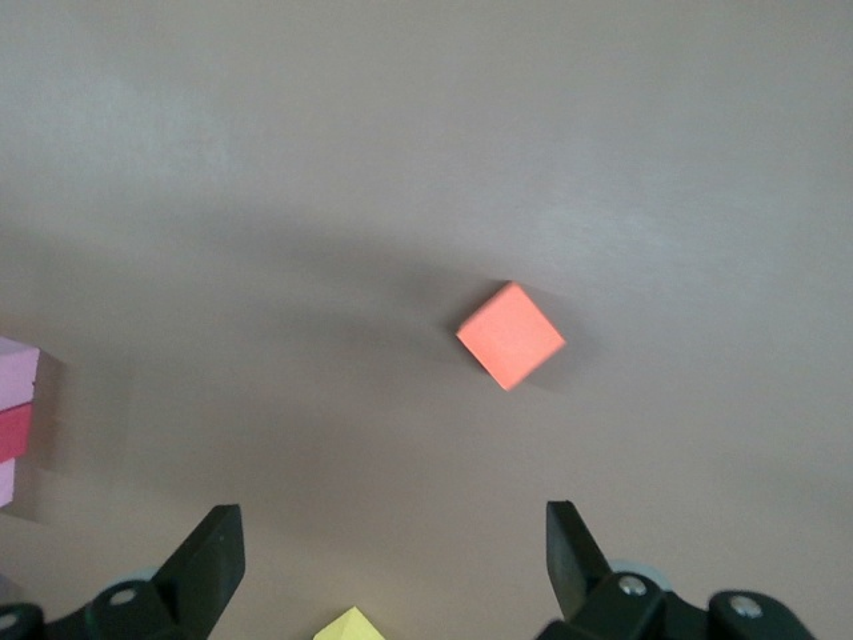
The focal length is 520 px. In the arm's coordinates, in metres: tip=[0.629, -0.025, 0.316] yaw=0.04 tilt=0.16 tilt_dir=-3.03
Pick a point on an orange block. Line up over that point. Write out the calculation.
Orange block: pixel (511, 336)
Spot straight below the gripper: (468, 343)
Error right in the image ≈ 0.039 m
Error up in the image ≈ 0.015 m
Image right, in the arm's axes = (cos(yaw), sin(yaw)) = (cos(0.04), sin(0.04)) = (0.999, 0.040)
Image up, in the arm's axes = (-sin(yaw), cos(yaw)) = (-0.040, 0.999)
Move = error right · image right + error up · image up = 0.039 · (0.999, 0.040) + 0.015 · (-0.040, 0.999) = (0.038, 0.017) m
New position = tip + move = (0.629, -0.025) + (0.038, 0.017) = (0.667, -0.008) m
Length of the move = √(0.038² + 0.017²) = 0.042 m
Lined up to begin with (within 0.02 m)? 0.042 ≥ 0.02, so no
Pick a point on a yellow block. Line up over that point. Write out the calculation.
Yellow block: pixel (353, 619)
Spot straight below the gripper: (468, 343)
Error right in the image ≈ -0.115 m
Error up in the image ≈ -0.281 m
Image right, in the arm's axes = (cos(yaw), sin(yaw)) = (cos(0.04), sin(0.04)) = (0.999, 0.040)
Image up, in the arm's axes = (-sin(yaw), cos(yaw)) = (-0.040, 0.999)
Move = error right · image right + error up · image up = -0.115 · (0.999, 0.040) + (-0.281) · (-0.040, 0.999) = (-0.104, -0.285) m
New position = tip + move = (0.629, -0.025) + (-0.104, -0.285) = (0.525, -0.310) m
Length of the move = √((-0.104)² + (-0.285)²) = 0.303 m
Lined up to begin with (within 0.02 m)? 0.303 ≥ 0.02, so no
